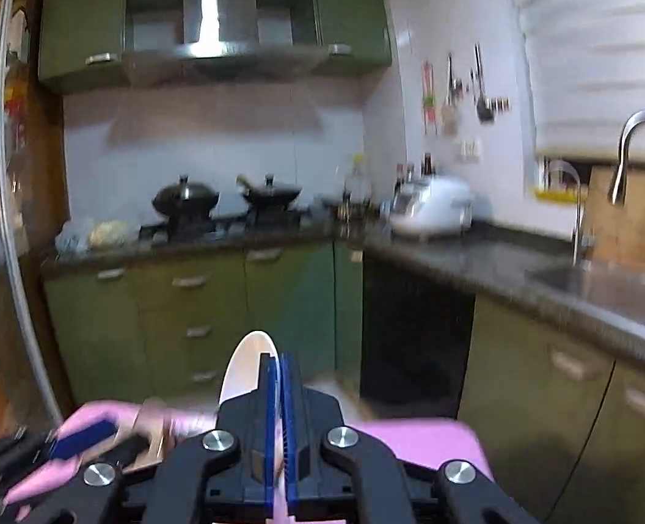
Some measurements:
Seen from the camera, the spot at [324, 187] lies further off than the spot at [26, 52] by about 1.08 metres.
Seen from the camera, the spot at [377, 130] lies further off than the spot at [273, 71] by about 0.31 metres.
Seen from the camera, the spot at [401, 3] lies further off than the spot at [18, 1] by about 0.75 metres.
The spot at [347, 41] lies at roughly 1.67 metres from the camera.
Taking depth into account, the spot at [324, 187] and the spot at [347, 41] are 0.86 metres apart.
